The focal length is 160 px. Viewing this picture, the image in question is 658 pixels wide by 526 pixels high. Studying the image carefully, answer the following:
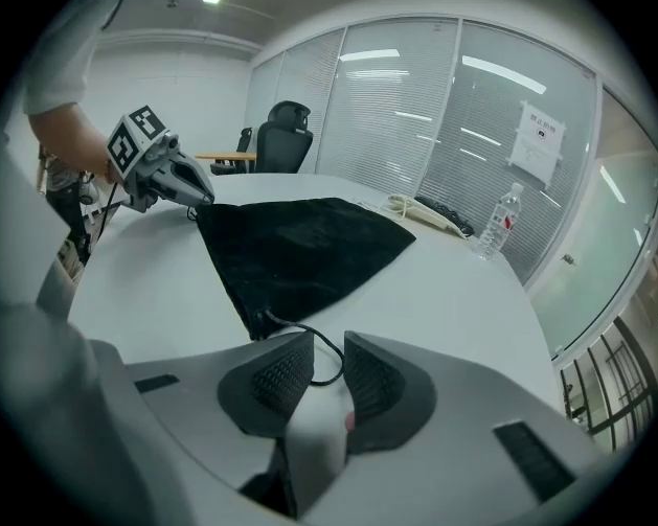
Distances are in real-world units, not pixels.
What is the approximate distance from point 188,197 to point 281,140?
0.856 metres

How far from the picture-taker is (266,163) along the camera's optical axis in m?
0.815

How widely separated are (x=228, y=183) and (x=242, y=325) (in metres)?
0.477

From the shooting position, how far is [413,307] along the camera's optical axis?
0.159 meters

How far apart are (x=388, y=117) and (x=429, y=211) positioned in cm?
110.3

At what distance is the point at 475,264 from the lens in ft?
0.990

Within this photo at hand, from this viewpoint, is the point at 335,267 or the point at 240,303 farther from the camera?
the point at 335,267

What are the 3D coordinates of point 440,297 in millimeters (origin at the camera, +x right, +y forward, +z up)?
(147, 181, -47)

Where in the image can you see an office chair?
[287, 123]

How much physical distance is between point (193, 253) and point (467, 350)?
12.80 inches

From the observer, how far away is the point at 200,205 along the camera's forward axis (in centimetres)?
20.4

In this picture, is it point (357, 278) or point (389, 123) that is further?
point (389, 123)

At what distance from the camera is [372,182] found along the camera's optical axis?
1.239 metres

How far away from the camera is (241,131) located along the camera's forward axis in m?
2.234

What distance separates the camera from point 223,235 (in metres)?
0.184

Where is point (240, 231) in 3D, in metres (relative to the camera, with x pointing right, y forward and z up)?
(-0.122, 0.198, 0.042)

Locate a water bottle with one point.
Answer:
(498, 222)

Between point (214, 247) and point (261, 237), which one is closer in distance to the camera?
point (214, 247)

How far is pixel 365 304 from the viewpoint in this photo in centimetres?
15.1
